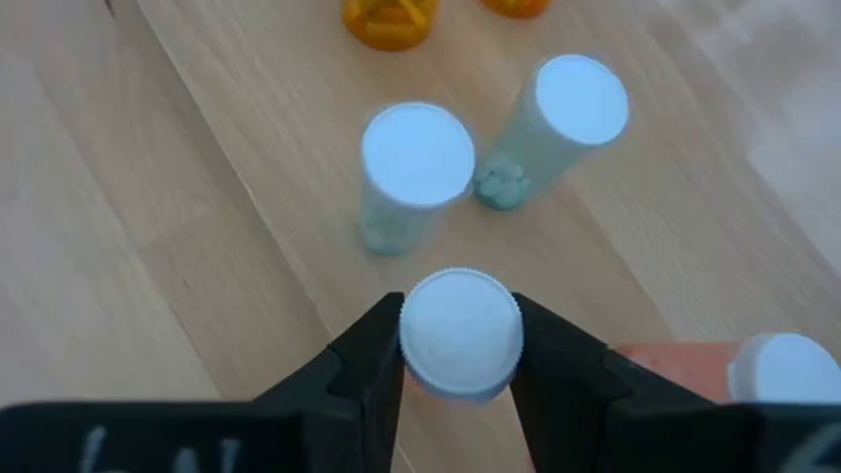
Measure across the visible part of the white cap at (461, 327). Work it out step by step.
Real size ≈ 2.6 cm
Endpoints: (461, 268), (461, 398)
Size in the image = 398 - 268 = 130 px
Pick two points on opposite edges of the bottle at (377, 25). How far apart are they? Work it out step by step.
Real size ≈ 3.4 cm
Endpoints: (346, 25), (430, 25)
Size in the image = 430 - 346 = 84 px
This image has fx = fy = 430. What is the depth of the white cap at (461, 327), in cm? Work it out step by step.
Depth = focal length × real size / size in the image = 430 × 2.6 / 130 = 8.6 cm
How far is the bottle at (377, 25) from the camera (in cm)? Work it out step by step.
Depth = focal length × real size / size in the image = 430 × 3.4 / 84 = 17.4 cm
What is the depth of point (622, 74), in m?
0.19
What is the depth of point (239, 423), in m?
0.03
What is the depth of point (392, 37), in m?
0.17
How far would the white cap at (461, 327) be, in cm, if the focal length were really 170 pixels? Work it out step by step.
Depth = focal length × real size / size in the image = 170 × 2.6 / 130 = 3.4 cm
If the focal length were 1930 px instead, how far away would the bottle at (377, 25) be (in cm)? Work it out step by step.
Depth = focal length × real size / size in the image = 1930 × 3.4 / 84 = 78.1 cm
